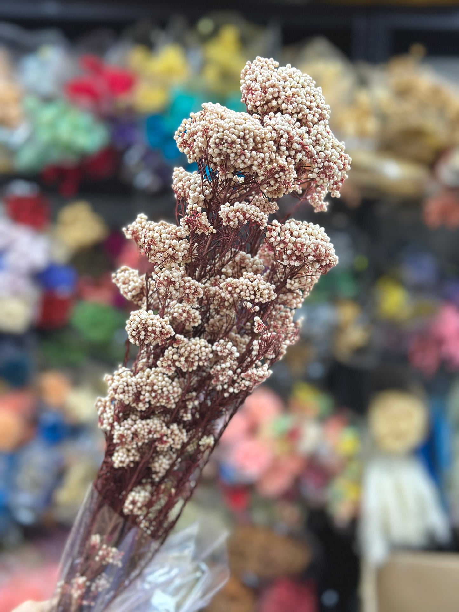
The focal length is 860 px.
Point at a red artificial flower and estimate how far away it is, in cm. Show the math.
Location: (28, 209)
Endpoints: (4, 201), (49, 217)
Size in pixels = sqrt((49 - 4)^2 + (217 - 201)^2) = 48 px
True size: about 12.0 cm
Depth = focal length * true size / size in pixels = 860 * 12.0 / 48 = 215.0 cm
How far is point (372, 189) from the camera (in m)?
2.096
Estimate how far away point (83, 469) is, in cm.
209.7
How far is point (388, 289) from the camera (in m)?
2.182
